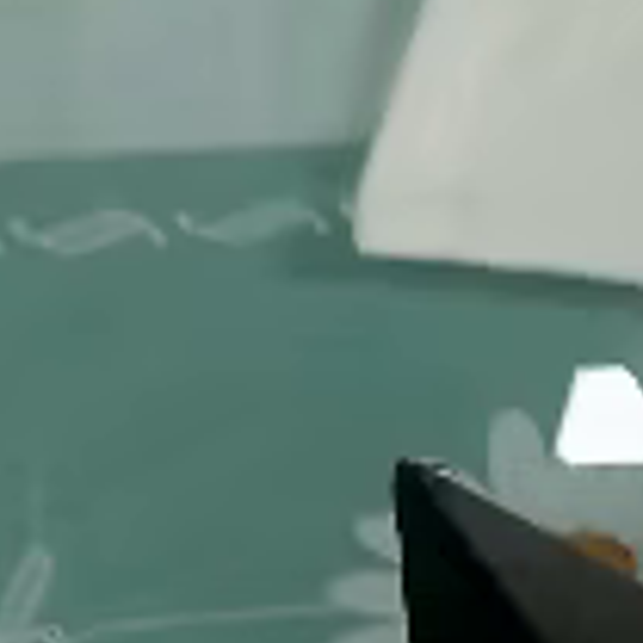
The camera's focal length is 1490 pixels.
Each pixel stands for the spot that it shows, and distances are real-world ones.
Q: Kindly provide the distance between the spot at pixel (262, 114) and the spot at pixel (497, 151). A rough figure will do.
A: around 5 centimetres
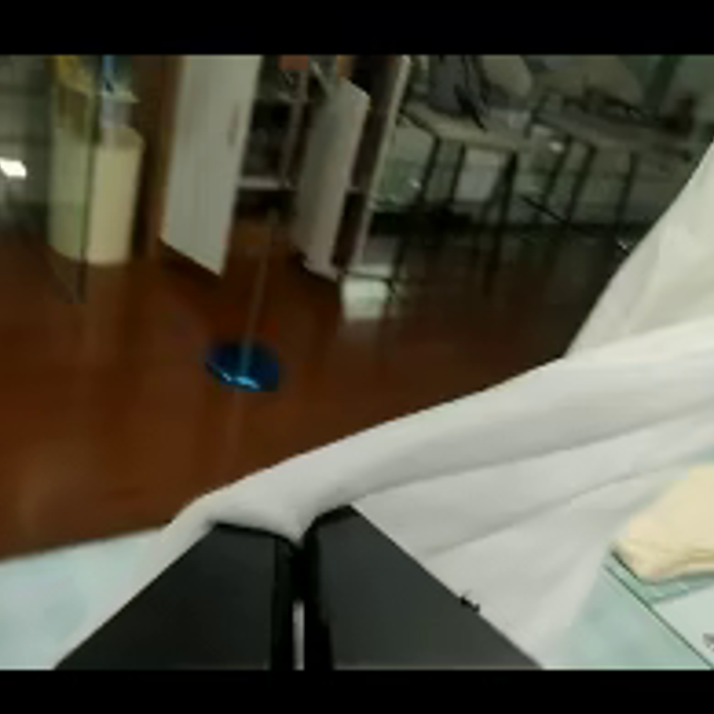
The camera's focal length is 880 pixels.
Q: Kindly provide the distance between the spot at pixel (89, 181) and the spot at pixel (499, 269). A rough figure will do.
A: around 160 centimetres
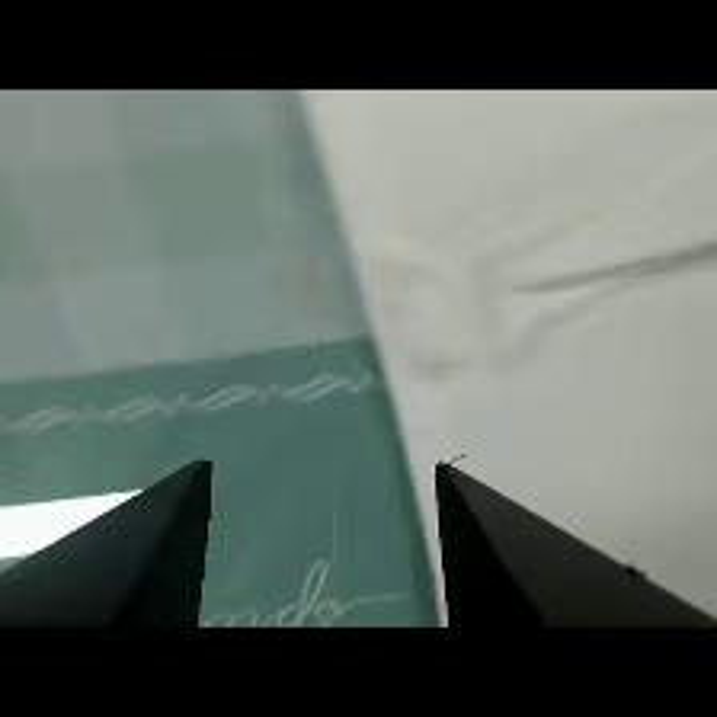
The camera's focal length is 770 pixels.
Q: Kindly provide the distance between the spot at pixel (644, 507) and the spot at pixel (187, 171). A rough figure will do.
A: around 22 centimetres
